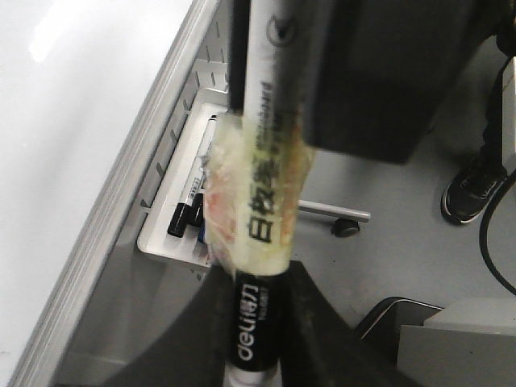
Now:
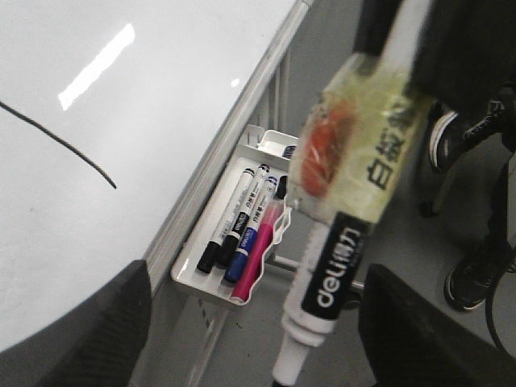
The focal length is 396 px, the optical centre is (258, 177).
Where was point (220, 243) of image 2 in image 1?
[190, 203]
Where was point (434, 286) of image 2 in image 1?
[431, 204]
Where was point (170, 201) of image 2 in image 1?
[99, 179]
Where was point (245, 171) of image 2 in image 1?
[211, 118]
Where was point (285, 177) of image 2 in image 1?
hidden
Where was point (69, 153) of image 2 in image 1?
out of view
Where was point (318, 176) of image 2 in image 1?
moved
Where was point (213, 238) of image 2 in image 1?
[181, 199]
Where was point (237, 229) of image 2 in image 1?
hidden
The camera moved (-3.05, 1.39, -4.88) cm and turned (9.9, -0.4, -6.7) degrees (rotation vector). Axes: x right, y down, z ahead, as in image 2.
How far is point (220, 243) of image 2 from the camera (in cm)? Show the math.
In image 1: (190, 203)
Lens distortion: small
With the camera's turn undone = (190, 203) rotated by (-9.9, 0.4, 6.7) degrees = (184, 265)
Disparity in x = 184 - 220 = -36 px
Pixels from centre = 184 - 258 = -74 px
Depth = (focal length * move right - pixels from centre * move ahead) / disparity = (396 * (-3.05) - (-74) * (-4.88)) / (-36) = (-1207.8 - 361.12) / (-36) = -1568.92 / (-36) = 43.6 cm
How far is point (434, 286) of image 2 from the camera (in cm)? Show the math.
In image 1: (431, 204)
Lens distortion: small
With the camera's turn undone = (431, 204) rotated by (-9.9, 0.4, 6.7) degrees = (431, 296)
Disparity in y = 296 - 286 = 10 px
Pixels from centre = 296 - 177 = 119 px
Depth = (focal length * move down - pixels from centre * move ahead) / disparity = (396 * 1.39 - 119 * (-4.88)) / 10 = (550.44 - (-580.72)) / 10 = 1131.16 / 10 = 113.1 cm
